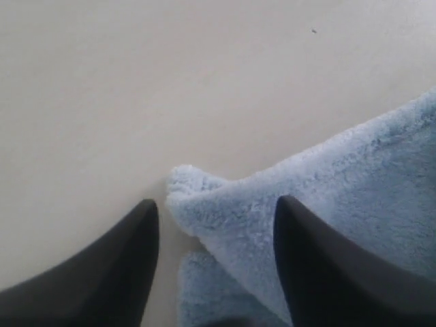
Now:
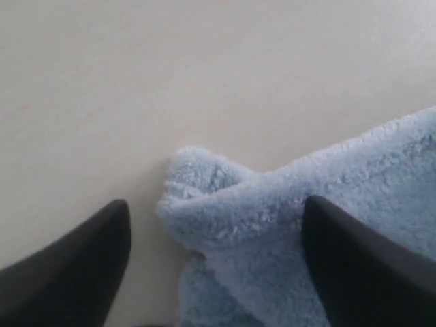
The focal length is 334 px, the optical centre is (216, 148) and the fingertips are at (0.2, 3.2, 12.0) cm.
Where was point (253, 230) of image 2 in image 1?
[243, 219]
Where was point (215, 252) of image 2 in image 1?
[212, 237]
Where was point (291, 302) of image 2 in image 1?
[273, 276]
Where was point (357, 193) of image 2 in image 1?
[325, 189]
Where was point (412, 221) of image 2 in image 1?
[364, 209]
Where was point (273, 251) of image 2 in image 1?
[256, 237]
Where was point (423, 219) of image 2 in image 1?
[373, 208]
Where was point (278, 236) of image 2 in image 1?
[263, 224]
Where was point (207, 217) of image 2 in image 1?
[206, 209]
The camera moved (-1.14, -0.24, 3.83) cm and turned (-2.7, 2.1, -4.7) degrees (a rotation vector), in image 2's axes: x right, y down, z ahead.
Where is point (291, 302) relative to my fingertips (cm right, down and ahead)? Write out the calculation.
Same point in image 1: (273, 276)
Lens distortion: small
Without the rotation = (273, 276) rotated by (2.7, -2.1, 4.7) degrees = (250, 261)
Parallax in x = 250 − 291 = -41 px
Pixels from centre = 250 − 216 = 34 px
Depth = (focal length × move right − pixels from centre × move ahead) ÷ parallax = (334 × (-1.14) − 34 × 3.83) ÷ (-41) = (-380.76 − 130.22) ÷ (-41) = -510.98 ÷ (-41) = 12.5 cm
Right of the camera = (x − centre x) × depth ÷ focal length = (291 − 216) × 12.5 ÷ 334 = 2.8 cm
Down from the camera = (y − centre y) × depth ÷ focal length = (302 − 148) × 12.5 ÷ 334 = 5.8 cm
Offset = (right, down, depth) − fingertips = (2.8, 5.8, 12.5) − (0.2, 3.2, 12.0) = (2.6, 2.6, 0.5) cm
Would the fingertips close on that exact spot? no
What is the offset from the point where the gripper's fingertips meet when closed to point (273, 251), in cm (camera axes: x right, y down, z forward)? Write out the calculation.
Same point in image 1: (256, 237)
Lens distortion: small
Without the rotation = (256, 237) rotated by (2.7, -2.1, 4.7) degrees = (237, 223)
Parallax in x = 237 − 273 = -36 px
Pixels from centre = 237 − 216 = 21 px
Depth = (focal length × move right − pixels from centre × move ahead) ÷ parallax = (334 × (-1.14) − 21 × 3.83) ÷ (-36) = (-380.76 − 80.43) ÷ (-36) = -461.19 ÷ (-36) = 12.8 cm
Right of the camera = (x − centre x) × depth ÷ focal length = (273 − 216) × 12.8 ÷ 334 = 2.2 cm
Down from the camera = (y − centre y) × depth ÷ focal length = (251 − 148) × 12.8 ÷ 334 = 3.9 cm
Offset = (right, down, depth) − fingertips = (2.2, 3.9, 12.8) − (0.2, 3.2, 12.0) = (2.0, 0.7, 0.8) cm
Would the fingertips close on that exact spot? maybe
